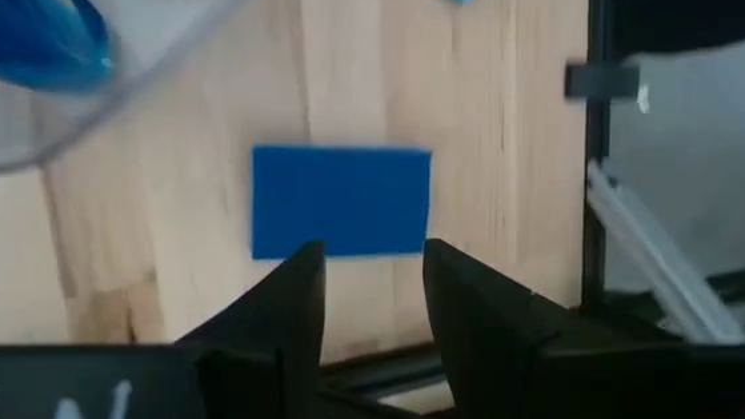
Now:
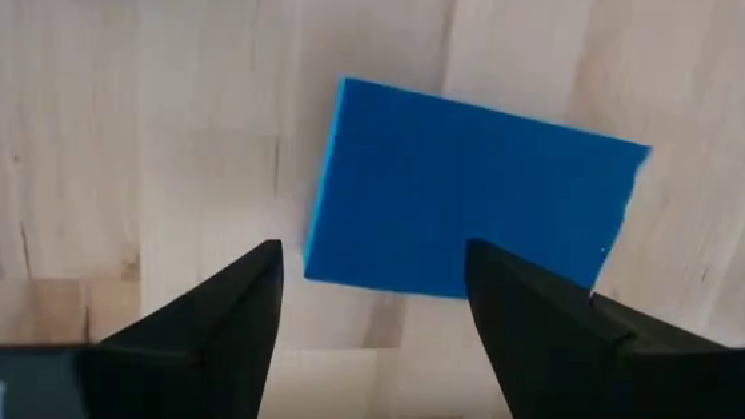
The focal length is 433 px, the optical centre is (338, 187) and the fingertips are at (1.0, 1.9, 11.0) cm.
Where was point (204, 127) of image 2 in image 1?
[181, 184]
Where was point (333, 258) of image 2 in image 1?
[272, 246]
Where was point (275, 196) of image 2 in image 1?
[227, 217]
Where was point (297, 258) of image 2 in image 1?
[247, 249]
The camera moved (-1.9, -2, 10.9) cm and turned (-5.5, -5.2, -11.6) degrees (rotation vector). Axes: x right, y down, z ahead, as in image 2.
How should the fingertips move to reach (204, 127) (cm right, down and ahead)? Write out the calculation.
Same point in image 1: (181, 184)
Lens distortion: small
Without the rotation = (181, 184) rotated by (5.5, 5.2, 11.6) degrees = (231, 116)
Parallax in x = 231 - 204 = 27 px
Pixels from centre = 231 - 338 = -107 px
Depth = (focal length * move right - pixels from centre * move ahead) / parallax = (433 * (-1.9) - (-107) * 10.9) / 27 = (-822.7 - (-1166.3)) / 27 = 343.6 / 27 = 12.7 cm
Right of the camera = (x - centre x) * depth / focal length = (204 - 338) * 12.7 / 433 = -3.9 cm
Down from the camera = (y - centre y) * depth / focal length = (127 - 187) * 12.7 / 433 = -1.8 cm
Offset = (right, down, depth) - fingertips = (-3.9, -1.8, 12.7) - (1.0, 1.9, 11.0) = (-4.9, -3.7, 1.7) cm
If I closed now, would that point be between the fingertips? no
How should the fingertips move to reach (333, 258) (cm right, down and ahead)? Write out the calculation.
Same point in image 1: (272, 246)
Lens distortion: small
Without the rotation = (272, 246) rotated by (5.5, 5.2, 11.6) degrees = (306, 194)
Parallax in y = 194 - 258 = -64 px
Pixels from centre = 194 - 187 = 7 px
Depth = (focal length * move down - pixels from centre * move ahead) / parallax = (433 * (-2) - 7 * 10.9) / (-64) = (-866 - 76.3) / (-64) = -942.3 / (-64) = 14.7 cm
Right of the camera = (x - centre x) * depth / focal length = (333 - 338) * 14.7 / 433 = -0.2 cm
Down from the camera = (y - centre y) * depth / focal length = (258 - 187) * 14.7 / 433 = 2.4 cm
Offset = (right, down, depth) - fingertips = (-0.2, 2.4, 14.7) - (1.0, 1.9, 11.0) = (-1.2, 0.5, 3.7) cm
If I closed now, would that point be between the fingertips? no
